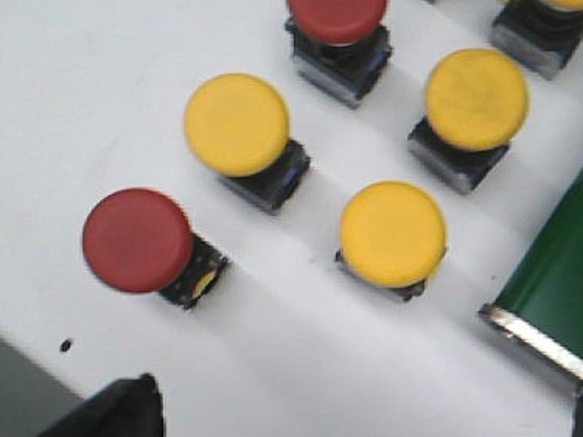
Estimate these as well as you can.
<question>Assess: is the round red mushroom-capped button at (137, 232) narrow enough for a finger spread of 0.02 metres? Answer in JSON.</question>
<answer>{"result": false}</answer>
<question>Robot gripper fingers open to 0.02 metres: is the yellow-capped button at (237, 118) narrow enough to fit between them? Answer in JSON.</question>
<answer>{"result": false}</answer>
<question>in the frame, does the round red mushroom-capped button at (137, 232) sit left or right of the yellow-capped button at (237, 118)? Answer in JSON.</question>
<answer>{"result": "left"}</answer>
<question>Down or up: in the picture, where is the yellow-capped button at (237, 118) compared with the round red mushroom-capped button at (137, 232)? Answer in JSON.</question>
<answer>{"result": "up"}</answer>
